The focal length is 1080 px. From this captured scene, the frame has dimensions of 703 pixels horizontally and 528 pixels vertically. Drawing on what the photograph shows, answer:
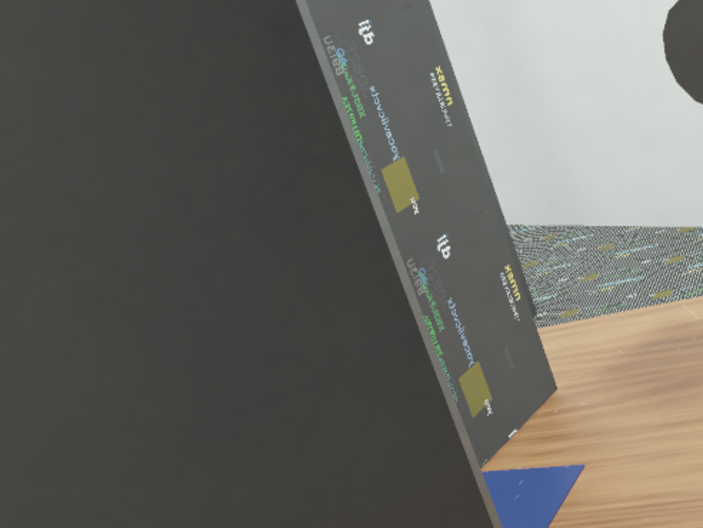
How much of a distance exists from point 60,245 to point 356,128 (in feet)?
1.026

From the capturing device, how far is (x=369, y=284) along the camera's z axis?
0.229 meters

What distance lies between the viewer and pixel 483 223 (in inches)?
23.86

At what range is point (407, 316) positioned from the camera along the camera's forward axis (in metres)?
0.230

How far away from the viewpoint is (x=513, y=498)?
0.538 m

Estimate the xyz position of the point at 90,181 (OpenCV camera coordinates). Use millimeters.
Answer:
(-55, -18, 233)

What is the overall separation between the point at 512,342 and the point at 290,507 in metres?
0.380

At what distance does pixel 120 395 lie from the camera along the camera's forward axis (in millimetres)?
248

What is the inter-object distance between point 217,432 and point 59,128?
0.075 m

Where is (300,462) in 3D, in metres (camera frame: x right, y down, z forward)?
(-0.011, 0.045, 0.245)

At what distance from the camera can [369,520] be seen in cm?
24.6

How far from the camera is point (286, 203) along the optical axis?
227 millimetres

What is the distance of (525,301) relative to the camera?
0.627 meters

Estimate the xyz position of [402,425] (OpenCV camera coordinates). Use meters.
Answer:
(0.011, 0.036, 0.238)

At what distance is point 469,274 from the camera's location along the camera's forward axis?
0.592 meters
